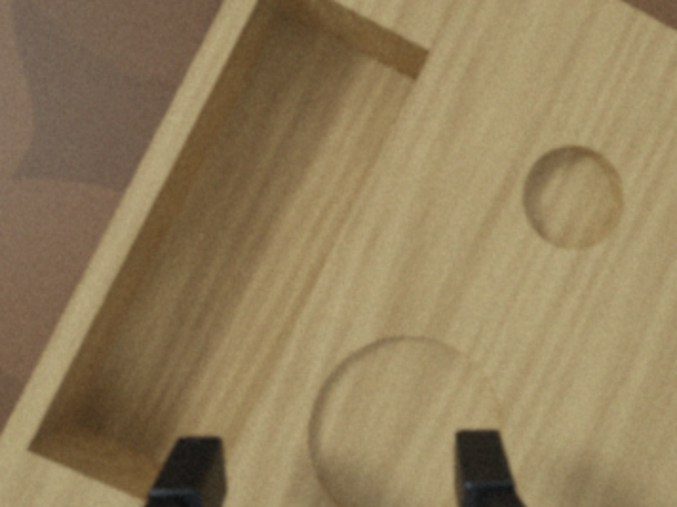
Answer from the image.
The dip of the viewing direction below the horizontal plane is 89°.
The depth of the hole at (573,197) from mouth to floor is 0.7 centimeters.
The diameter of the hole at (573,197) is 2.5 centimeters.
